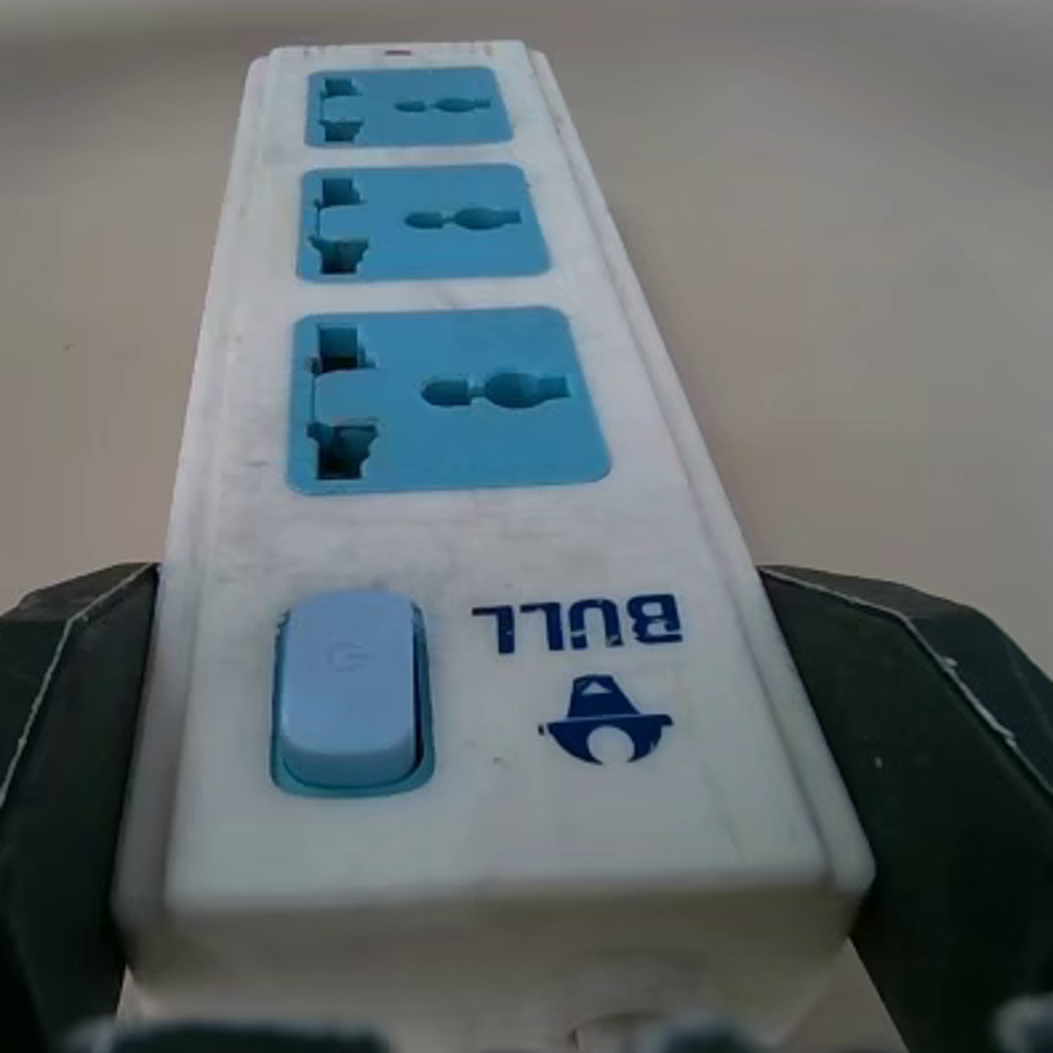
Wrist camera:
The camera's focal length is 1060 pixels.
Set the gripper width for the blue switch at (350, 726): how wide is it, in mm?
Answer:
~11 millimetres
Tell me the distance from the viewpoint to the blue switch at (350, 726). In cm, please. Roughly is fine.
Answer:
~8 centimetres
